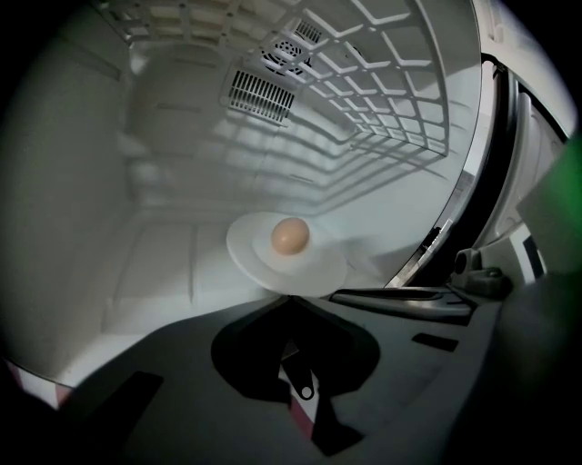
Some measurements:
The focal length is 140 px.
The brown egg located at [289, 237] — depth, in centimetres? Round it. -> 14cm
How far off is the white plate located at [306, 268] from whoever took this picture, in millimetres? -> 142mm
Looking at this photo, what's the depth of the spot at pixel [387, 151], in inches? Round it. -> 7in
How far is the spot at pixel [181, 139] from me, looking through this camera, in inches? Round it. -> 5in
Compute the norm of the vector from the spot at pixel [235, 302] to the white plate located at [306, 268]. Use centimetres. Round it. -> 8cm
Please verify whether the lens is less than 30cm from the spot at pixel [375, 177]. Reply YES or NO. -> YES
